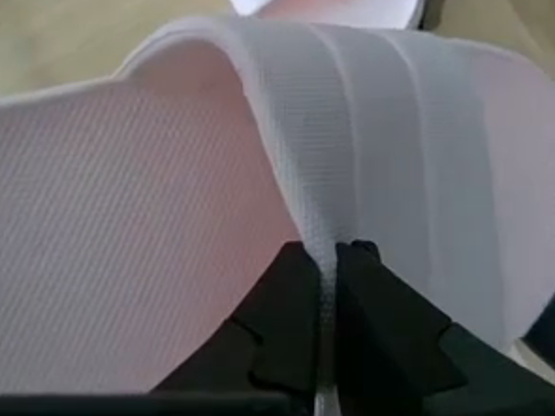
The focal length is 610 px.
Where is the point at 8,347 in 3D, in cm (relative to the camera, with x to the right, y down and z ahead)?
(-5.5, 2.9, 12.7)

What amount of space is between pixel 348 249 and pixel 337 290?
0.013 meters

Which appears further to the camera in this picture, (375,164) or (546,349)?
(546,349)

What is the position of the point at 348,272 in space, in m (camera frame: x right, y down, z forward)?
(0.011, 0.009, 0.092)

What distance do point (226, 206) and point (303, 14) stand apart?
16.8cm

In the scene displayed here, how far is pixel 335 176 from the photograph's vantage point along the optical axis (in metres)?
0.113

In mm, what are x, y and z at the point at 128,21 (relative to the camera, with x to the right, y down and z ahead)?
(-86, -108, 345)

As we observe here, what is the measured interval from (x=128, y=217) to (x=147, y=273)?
1.3cm

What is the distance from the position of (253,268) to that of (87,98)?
5.3 cm

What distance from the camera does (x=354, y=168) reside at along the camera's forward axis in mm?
119

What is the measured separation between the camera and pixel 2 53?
1.192 feet

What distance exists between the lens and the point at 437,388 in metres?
0.062

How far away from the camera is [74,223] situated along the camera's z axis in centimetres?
13.2

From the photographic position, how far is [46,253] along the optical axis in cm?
13.0

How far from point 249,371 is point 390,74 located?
0.293 ft

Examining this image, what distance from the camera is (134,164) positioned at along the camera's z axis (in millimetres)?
136

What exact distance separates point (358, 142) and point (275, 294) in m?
0.048

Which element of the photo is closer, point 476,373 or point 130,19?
point 476,373

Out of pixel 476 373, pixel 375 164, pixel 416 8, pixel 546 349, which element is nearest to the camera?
pixel 476 373

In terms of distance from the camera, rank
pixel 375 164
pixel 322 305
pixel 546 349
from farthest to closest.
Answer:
pixel 546 349 → pixel 375 164 → pixel 322 305

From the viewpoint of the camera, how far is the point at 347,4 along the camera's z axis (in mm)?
277

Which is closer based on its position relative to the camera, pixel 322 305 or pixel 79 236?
pixel 322 305

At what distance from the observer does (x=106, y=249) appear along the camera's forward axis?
13.4 cm
